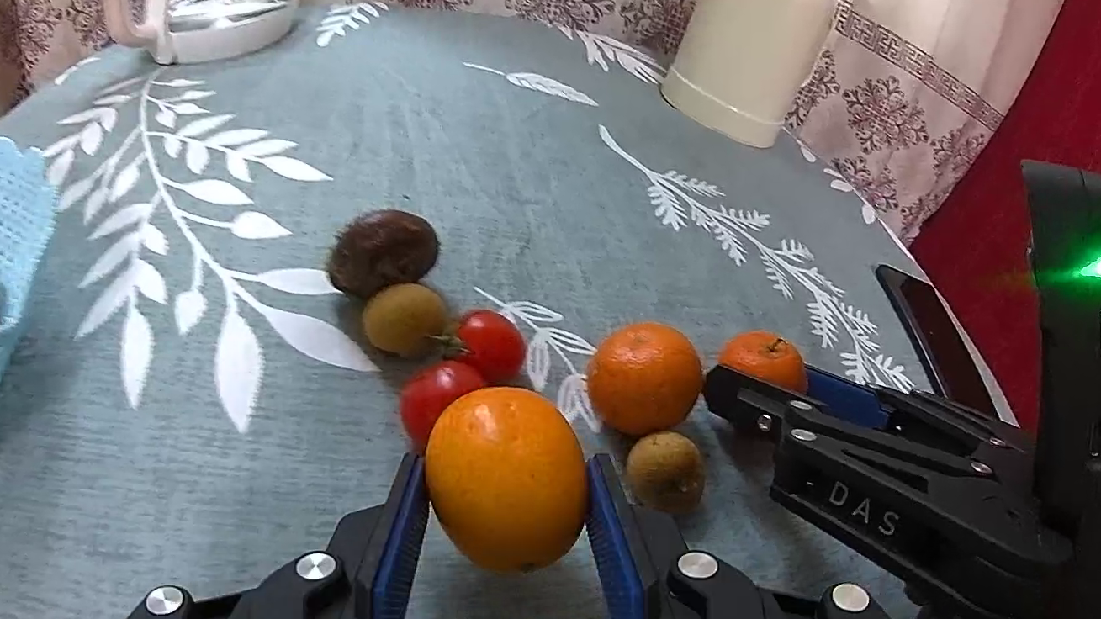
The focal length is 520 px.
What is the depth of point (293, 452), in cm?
14.9
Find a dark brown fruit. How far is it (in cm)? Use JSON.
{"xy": [383, 250], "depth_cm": 17.7}
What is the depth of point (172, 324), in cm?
17.0
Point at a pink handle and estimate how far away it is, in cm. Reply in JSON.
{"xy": [118, 22], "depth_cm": 26.6}
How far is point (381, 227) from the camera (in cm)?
17.6
